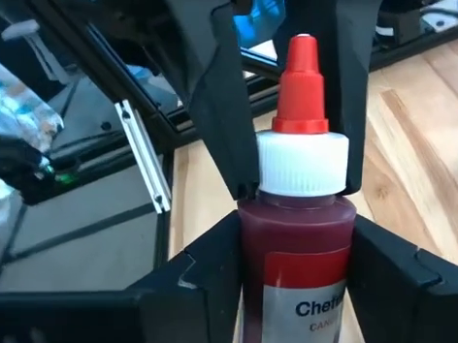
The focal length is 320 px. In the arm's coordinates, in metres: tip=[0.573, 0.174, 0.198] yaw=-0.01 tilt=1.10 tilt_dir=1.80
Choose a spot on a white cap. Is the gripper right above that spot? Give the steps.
White cap: pixel (271, 173)
Going straight down, the gripper lands at: (298, 227)
Gap right in the picture ≈ 0.004 m
Gap up in the picture ≈ -0.002 m
Picture right, in the arm's axes = (cos(yaw), sin(yaw)) = (cos(-0.01), sin(-0.01)) = (1.000, -0.010)
Picture up, in the arm's axes = (-sin(yaw), cos(yaw)) = (0.010, 1.000)
Move = gap right · picture right + gap up · picture up = 0.004 · (1.000, -0.010) + (-0.002) · (0.010, 1.000) = (0.004, -0.002) m
Goal = tip + move = (0.573, 0.174) + (0.004, -0.002) = (0.577, 0.172) m
Length of the move = √(0.004² + (-0.002)²) = 0.004 m
Lined up (within 0.02 m)? 0.004 < 0.02, so yes
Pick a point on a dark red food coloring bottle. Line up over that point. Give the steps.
Dark red food coloring bottle: pixel (297, 241)
Going straight down, the gripper lands at: (298, 227)
Gap right in the picture ≈ 0.006 m
Gap up in the picture ≈ -0.017 m
Picture right, in the arm's axes = (cos(yaw), sin(yaw)) = (cos(-0.01), sin(-0.01)) = (1.000, -0.010)
Picture up, in the arm's axes = (-sin(yaw), cos(yaw)) = (0.010, 1.000)
Move = gap right · picture right + gap up · picture up = 0.006 · (1.000, -0.010) + (-0.017) · (0.010, 1.000) = (0.006, -0.017) m
Goal = tip + move = (0.573, 0.174) + (0.006, -0.017) = (0.579, 0.157) m
Length of the move = √(0.006² + (-0.017)²) = 0.018 m
Lined up before moving (within 0.02 m)? 0.018 < 0.02, so yes
